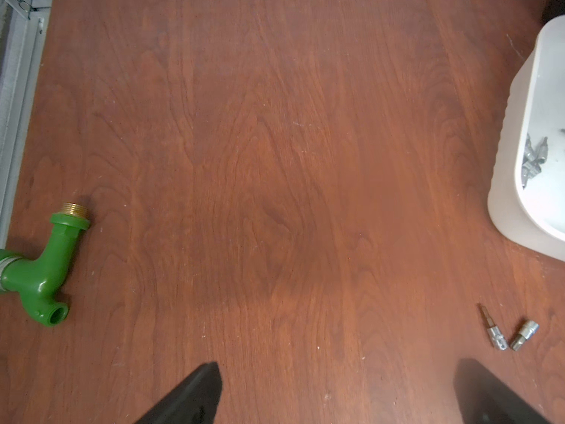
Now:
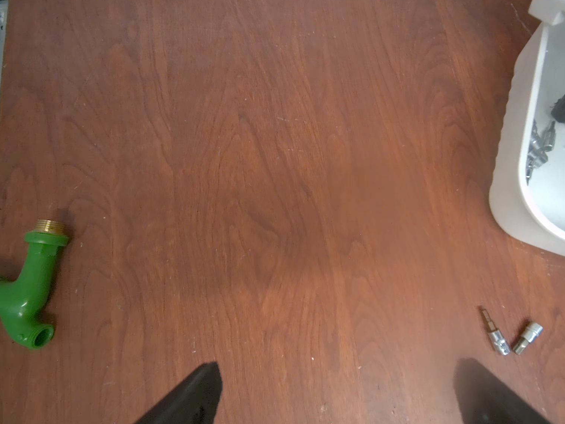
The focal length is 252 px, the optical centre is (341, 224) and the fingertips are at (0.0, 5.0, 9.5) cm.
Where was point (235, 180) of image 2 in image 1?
[251, 177]
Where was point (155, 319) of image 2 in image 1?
[168, 303]
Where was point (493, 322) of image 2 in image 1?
[492, 318]
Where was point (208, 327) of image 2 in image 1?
[218, 313]
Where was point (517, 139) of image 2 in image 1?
[513, 150]
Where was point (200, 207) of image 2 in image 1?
[217, 200]
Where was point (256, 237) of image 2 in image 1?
[269, 230]
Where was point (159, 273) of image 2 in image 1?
[174, 259]
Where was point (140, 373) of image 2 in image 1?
[149, 356]
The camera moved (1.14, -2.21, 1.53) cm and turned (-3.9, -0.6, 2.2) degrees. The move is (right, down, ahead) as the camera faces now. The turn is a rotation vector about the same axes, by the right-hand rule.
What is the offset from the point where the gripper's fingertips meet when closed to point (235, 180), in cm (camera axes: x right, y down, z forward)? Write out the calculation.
In image 1: (251, 177)
Lens distortion: small
Corrected for the turn = (251, 177) rotated by (3.9, 0.6, -2.2) degrees = (251, 163)
Disparity in y = 163 - 180 = -17 px
Pixels from centre = 163 - 224 = -61 px
Depth = (focal length * move down - pixels from centre * move ahead) / disparity = (252 * (-2.21) - (-61) * 1.53) / (-17) = (-556.92 - (-93.33)) / (-17) = -463.59 / (-17) = 27.3 cm
Right of the camera ≈ -11.4 cm
Down from the camera ≈ -4.4 cm
Offset = (right, down, depth) - fingertips = (-11.4, -4.4, 27.3) - (0.0, 5.0, 9.5) = (-11.4, -9.4, 17.8) cm
If I closed now, would that point be between the fingertips? no
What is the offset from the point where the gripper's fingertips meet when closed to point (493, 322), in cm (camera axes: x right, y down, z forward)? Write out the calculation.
In image 1: (492, 318)
Lens distortion: small
Corrected for the turn = (492, 318) rotated by (3.9, 0.6, -2.2) degrees = (495, 294)
Disparity in y = 294 - 322 = -28 px
Pixels from centre = 294 - 224 = 70 px
Depth = (focal length * move down - pixels from centre * move ahead) / disparity = (252 * (-2.21) - 70 * 1.53) / (-28) = (-556.92 - 107.1) / (-28) = -664.02 / (-28) = 23.7 cm
Right of the camera ≈ 14.4 cm
Down from the camera ≈ 8.6 cm
Offset = (right, down, depth) - fingertips = (14.4, 8.6, 23.7) - (0.0, 5.0, 9.5) = (14.4, 3.6, 14.2) cm
If I closed now, would that point be between the fingertips? no
